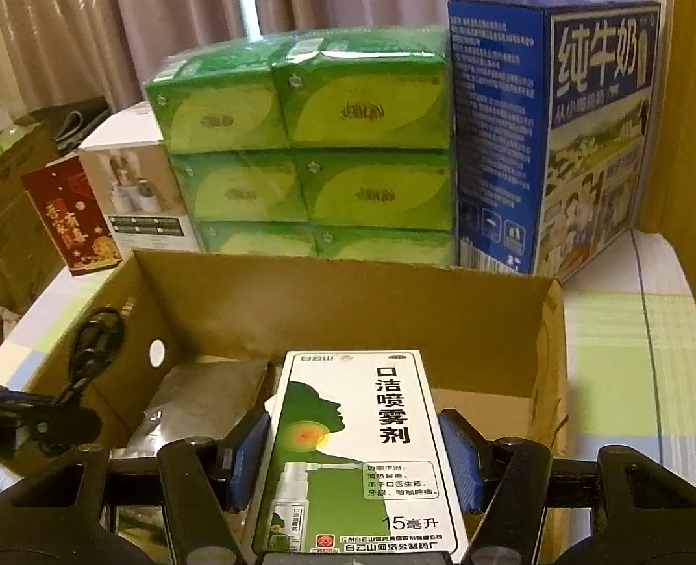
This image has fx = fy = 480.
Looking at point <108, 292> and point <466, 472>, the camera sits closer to point <466, 472>.
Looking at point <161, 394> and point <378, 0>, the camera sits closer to point <161, 394>.
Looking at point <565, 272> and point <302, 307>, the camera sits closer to point <302, 307>.
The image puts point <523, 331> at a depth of 13 inches.
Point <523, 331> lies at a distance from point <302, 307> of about 6 inches.
